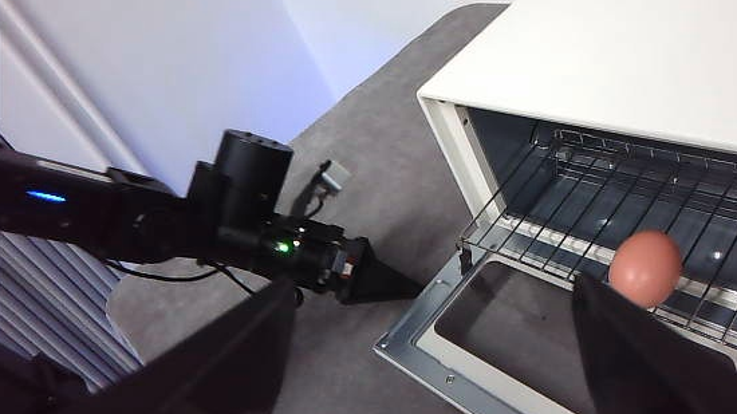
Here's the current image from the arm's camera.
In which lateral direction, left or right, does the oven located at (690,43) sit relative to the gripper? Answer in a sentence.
From the hand's current position, the oven located at (690,43) is to the right.

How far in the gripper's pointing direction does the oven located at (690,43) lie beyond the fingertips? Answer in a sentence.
Only counting the approach direction, the oven located at (690,43) is forward of the fingertip plane by 0.305m.

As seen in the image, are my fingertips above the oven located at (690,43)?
No.

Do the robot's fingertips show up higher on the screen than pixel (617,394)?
Yes.

